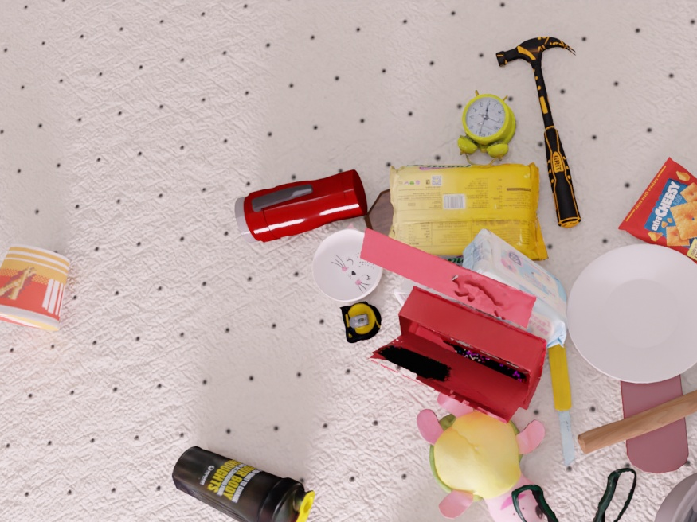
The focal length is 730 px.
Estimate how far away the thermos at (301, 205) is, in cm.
116.8
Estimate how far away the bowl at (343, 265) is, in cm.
116.2
